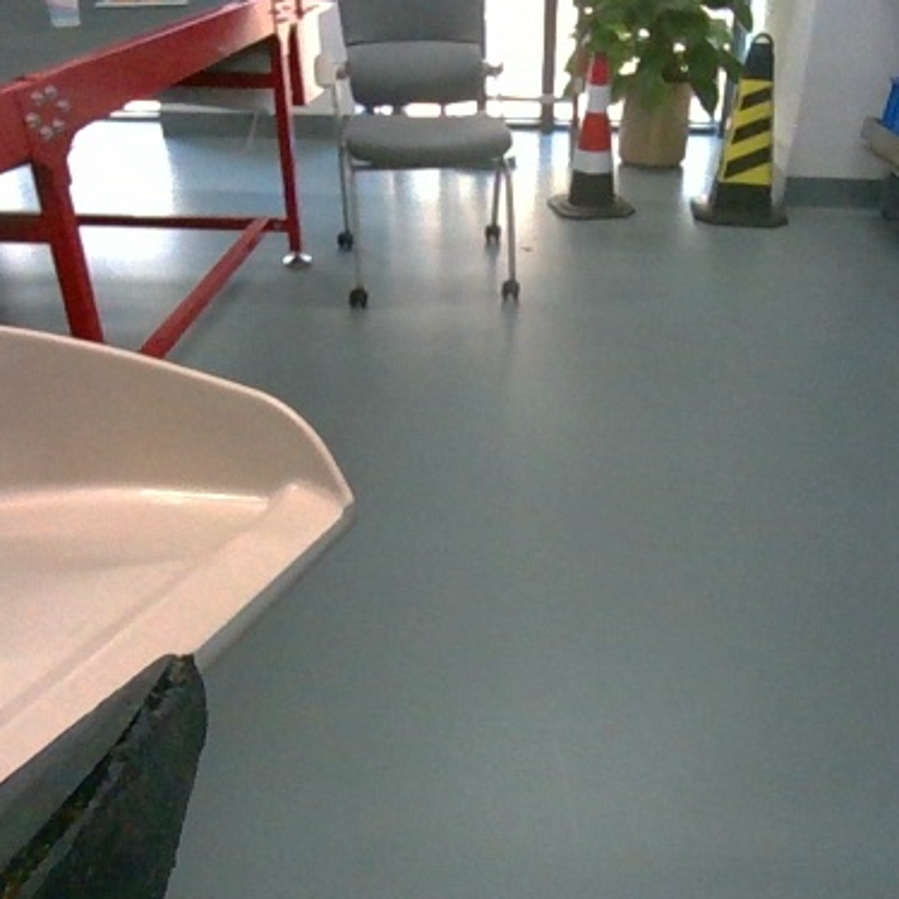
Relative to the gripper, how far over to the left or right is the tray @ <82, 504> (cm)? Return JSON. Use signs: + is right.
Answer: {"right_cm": -13.9}
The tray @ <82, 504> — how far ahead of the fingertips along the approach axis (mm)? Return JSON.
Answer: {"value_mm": 167}
